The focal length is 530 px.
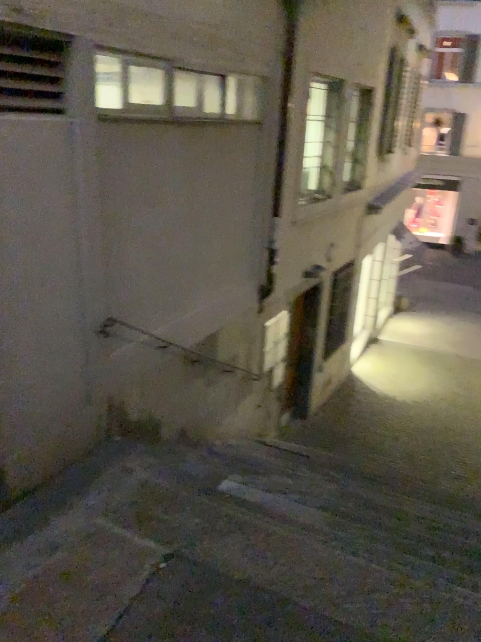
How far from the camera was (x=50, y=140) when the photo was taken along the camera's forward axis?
266 cm

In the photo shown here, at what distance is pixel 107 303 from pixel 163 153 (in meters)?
1.05

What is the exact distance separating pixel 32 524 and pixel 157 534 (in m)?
1.26

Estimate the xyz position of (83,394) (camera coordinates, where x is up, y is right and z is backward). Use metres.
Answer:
(-0.49, -0.96, -3.26)

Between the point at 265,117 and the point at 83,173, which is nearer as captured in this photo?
the point at 83,173

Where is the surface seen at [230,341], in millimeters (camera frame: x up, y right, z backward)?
(-248, -83, -4887)

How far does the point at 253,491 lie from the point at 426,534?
95 cm

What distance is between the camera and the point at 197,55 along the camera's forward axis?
3531mm

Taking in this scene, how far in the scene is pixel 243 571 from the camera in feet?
5.63

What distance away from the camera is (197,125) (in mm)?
3775

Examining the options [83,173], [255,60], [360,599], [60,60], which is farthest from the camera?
[255,60]

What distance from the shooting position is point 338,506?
3.10 meters

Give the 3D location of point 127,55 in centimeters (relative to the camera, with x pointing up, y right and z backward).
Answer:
(146, -63, -301)

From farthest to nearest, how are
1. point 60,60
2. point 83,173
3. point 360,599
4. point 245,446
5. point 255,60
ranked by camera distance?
point 245,446 → point 255,60 → point 83,173 → point 60,60 → point 360,599

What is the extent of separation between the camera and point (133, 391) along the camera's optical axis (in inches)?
146

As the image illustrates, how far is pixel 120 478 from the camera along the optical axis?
2.62m

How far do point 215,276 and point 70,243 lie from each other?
1729 mm

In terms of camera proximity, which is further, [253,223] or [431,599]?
[253,223]

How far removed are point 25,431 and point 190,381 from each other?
1700 mm

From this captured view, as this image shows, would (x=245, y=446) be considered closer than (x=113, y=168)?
No

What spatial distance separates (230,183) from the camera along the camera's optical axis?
4.39 meters

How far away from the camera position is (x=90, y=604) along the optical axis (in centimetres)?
155

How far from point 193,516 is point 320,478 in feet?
7.35
